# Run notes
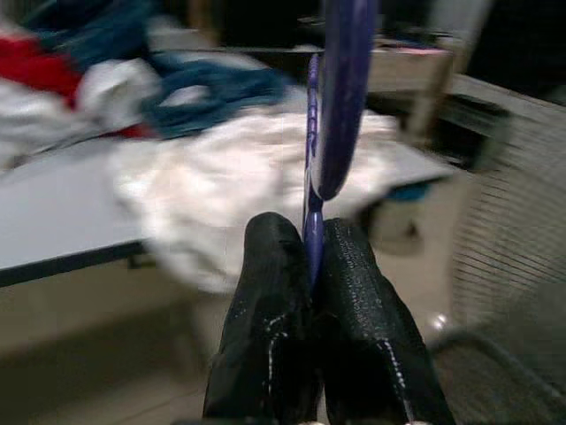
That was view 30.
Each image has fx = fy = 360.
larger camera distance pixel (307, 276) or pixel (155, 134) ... pixel (155, 134)
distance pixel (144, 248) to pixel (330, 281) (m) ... 0.266
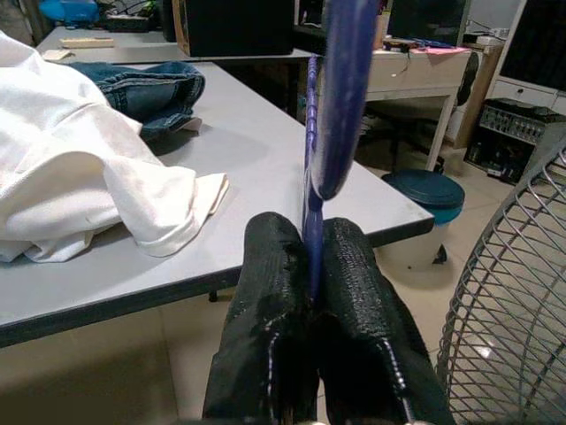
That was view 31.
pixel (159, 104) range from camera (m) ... 0.371
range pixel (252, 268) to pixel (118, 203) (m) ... 0.189
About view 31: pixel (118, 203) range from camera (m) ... 0.229
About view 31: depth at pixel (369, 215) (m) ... 0.291
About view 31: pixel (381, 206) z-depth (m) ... 0.307
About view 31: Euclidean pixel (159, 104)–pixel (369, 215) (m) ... 0.243
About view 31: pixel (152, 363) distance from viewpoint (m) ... 0.954
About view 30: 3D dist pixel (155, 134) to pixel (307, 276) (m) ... 0.385
